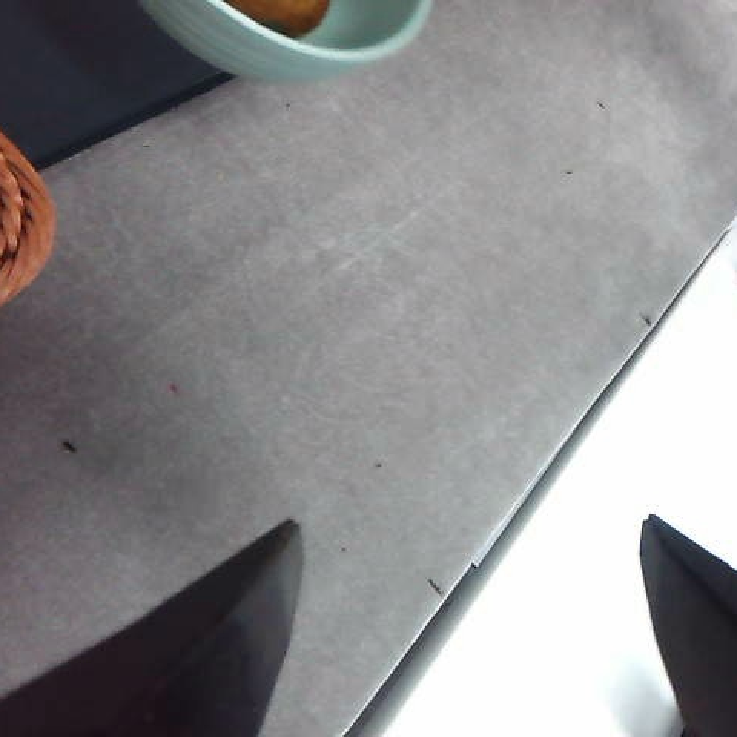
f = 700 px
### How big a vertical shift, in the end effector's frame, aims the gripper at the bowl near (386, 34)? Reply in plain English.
Shift 3.9 in up to line up.

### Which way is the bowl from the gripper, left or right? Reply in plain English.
That's left.

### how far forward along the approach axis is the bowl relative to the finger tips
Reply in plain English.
8.1 in from the fingertips.

